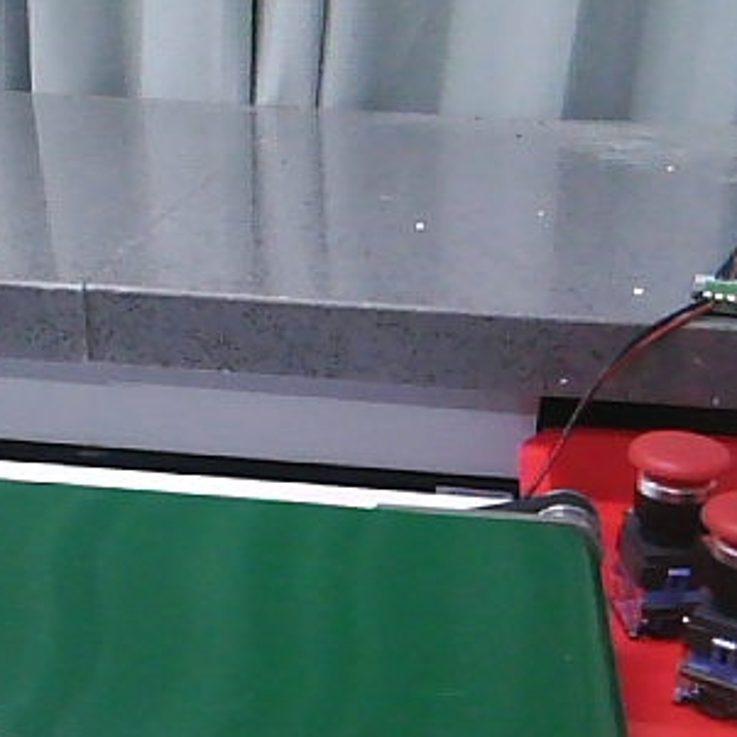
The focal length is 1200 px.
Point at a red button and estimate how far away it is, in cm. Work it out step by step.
Pixel: (674, 459)
Endpoints: (630, 459), (730, 459)
Size in pixels = 730 − 630 = 100 px
True size ≈ 3.6 cm
Depth = focal length × true size / size in pixels = 1200 × 3.6 / 100 = 43.2 cm
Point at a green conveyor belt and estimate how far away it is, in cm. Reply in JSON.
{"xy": [77, 618], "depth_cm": 35.6}
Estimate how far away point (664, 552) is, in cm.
46.1
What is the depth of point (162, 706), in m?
0.318
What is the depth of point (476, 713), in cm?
31.7
